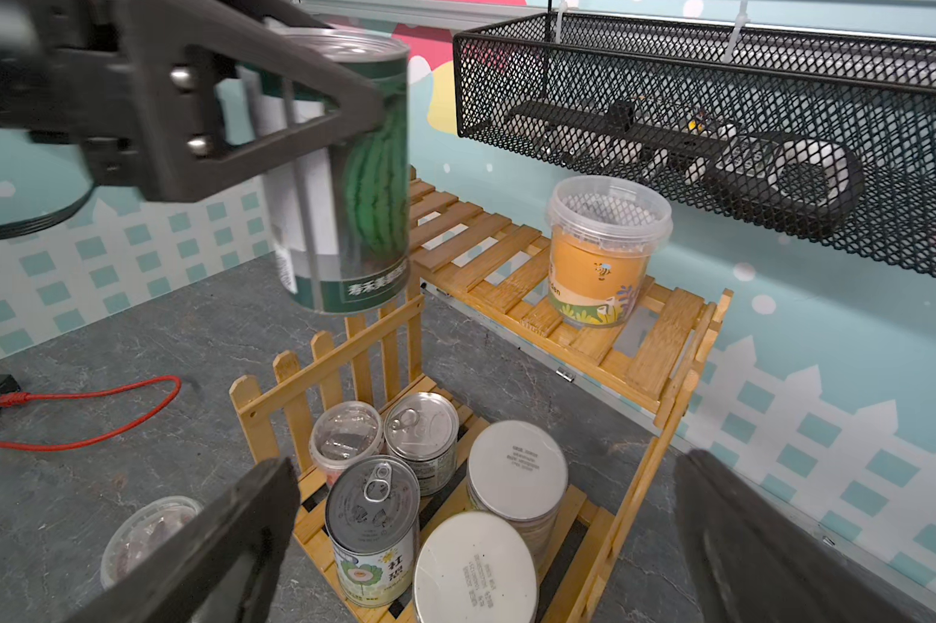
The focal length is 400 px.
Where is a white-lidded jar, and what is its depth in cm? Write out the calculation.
Location: (474, 586)
Opposite edges: (415, 570), (535, 570)
Size in the image = 535 - 415 = 120 px
Actual size ~ 8.3 cm
Depth = focal length * actual size / size in the image = 400 * 8.3 / 120 = 27.7 cm
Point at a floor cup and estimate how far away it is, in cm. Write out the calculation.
Location: (610, 220)
Opposite edges: (609, 177), (609, 325)
Size in the image = 325 - 177 = 148 px
Actual size ~ 8.6 cm
Depth = focal length * actual size / size in the image = 400 * 8.6 / 148 = 23.2 cm
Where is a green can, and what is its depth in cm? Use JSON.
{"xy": [337, 195], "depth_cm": 18.3}
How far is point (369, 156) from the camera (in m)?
0.180
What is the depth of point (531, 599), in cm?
26.8
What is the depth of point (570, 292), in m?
0.238
